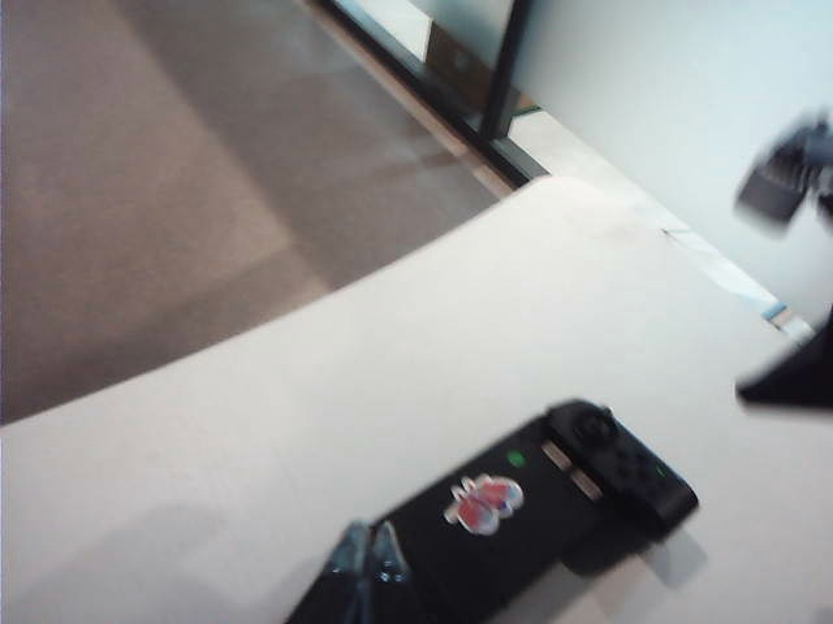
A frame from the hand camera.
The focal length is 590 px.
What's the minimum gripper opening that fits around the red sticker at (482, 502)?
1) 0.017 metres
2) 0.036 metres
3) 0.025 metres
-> 2)
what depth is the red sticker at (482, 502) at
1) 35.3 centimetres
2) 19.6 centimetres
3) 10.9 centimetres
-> 1)
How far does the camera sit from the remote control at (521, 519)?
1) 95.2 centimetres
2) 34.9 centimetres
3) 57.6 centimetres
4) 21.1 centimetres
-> 2)
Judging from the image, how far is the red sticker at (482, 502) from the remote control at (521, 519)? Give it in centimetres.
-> 2.5 centimetres
